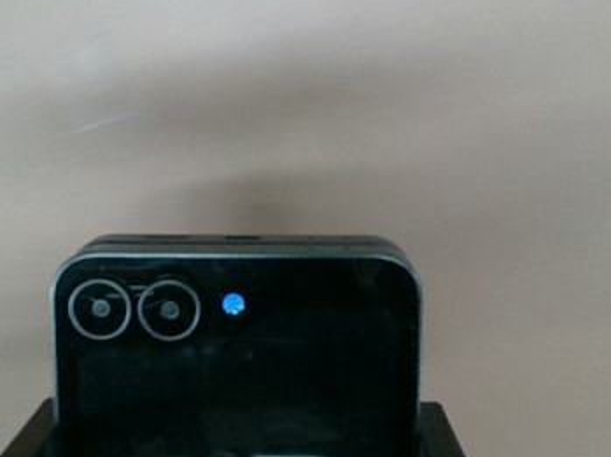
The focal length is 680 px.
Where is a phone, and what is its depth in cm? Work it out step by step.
Location: (238, 398)
Opposite edges: (56, 407), (417, 407)
Size in pixels = 417 - 56 = 361 px
Physical size ≈ 7.4 cm
Depth = focal length · physical size / size in pixels = 680 · 7.4 / 361 = 13.9 cm
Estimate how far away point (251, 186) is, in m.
0.257
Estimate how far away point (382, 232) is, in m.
0.263
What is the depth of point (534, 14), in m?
0.248
